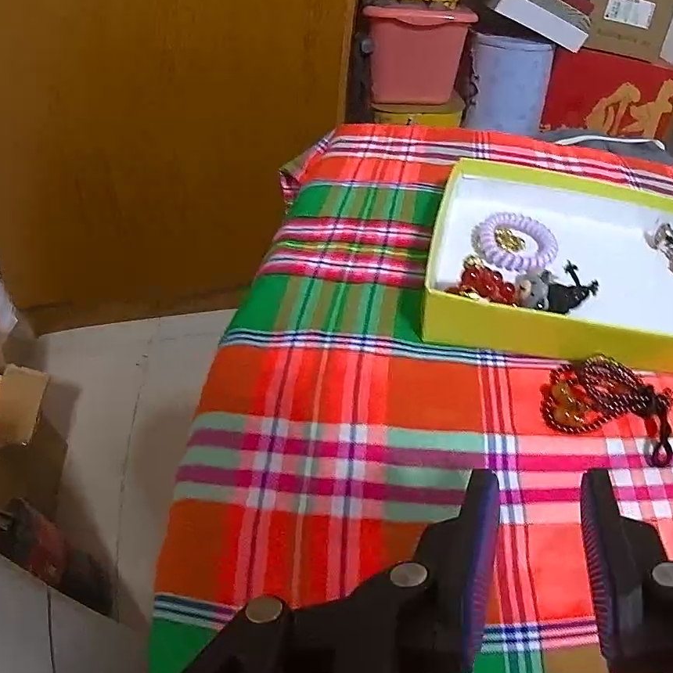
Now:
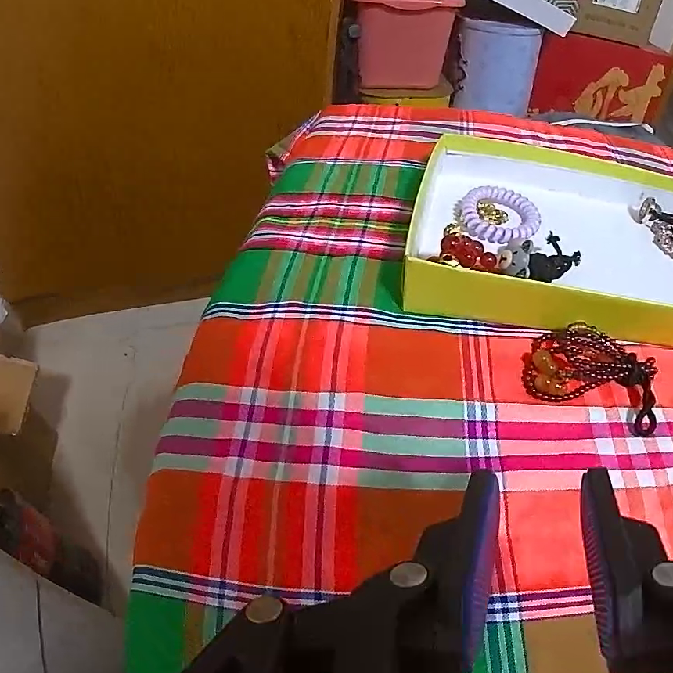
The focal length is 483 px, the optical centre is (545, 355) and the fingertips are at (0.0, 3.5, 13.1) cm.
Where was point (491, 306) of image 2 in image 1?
[510, 337]
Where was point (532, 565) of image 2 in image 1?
[552, 595]
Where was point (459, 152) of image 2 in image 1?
[476, 176]
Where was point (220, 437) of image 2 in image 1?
[242, 467]
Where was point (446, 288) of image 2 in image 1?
[465, 319]
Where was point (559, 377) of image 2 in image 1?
[577, 409]
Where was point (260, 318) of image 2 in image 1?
[279, 347]
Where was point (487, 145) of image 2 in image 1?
[503, 170]
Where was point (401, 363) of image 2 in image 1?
[421, 394]
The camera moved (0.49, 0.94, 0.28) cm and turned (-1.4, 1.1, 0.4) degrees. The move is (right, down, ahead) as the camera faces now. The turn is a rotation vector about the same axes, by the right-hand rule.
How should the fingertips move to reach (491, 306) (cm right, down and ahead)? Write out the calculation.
In image 1: (510, 337)
Lens distortion: small
With the camera's turn undone = (510, 337) rotated by (1.4, -1.1, -0.4) degrees = (500, 325)
Disparity in y = 325 - 306 = 19 px
Pixels from centre = 325 - 355 = -30 px
Depth = (focal length * move down - pixels from centre * move ahead) / disparity = (483 * 0.94 - (-30) * 0.28) / 19 = (454.02 - (-8.4)) / 19 = 462.42 / 19 = 24.3 cm
Right of the camera = (x - centre x) * depth / focal length = (491 - 545) * 24.3 / 483 = -2.7 cm
Down from the camera = (y - centre y) * depth / focal length = (306 - 355) * 24.3 / 483 = -2.5 cm
Offset = (right, down, depth) - fingertips = (-2.7, -2.5, 24.3) - (0.0, 3.5, 13.1) = (-2.7, -6.0, 11.2) cm
Would closing now pinch that exact spot? no
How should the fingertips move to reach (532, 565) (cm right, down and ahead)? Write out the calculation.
In image 1: (552, 595)
Lens distortion: too large to triangulate
Depth ≈ 16.9 cm
Right of the camera ≈ -0.5 cm
Down from the camera ≈ 7.8 cm
Offset = (right, down, depth) - fingertips = (-0.5, 7.8, 16.9) - (0.0, 3.5, 13.1) = (-0.5, 4.3, 3.8) cm
Would closing now pinch that exact spot? no
